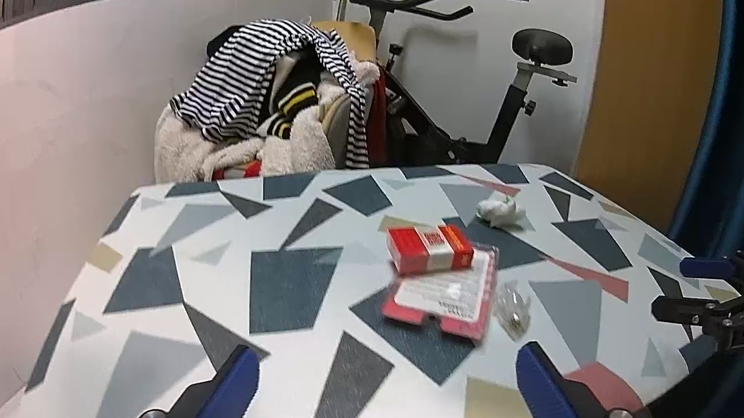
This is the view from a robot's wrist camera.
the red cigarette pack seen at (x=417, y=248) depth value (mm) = 383
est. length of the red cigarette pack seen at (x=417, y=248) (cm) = 9
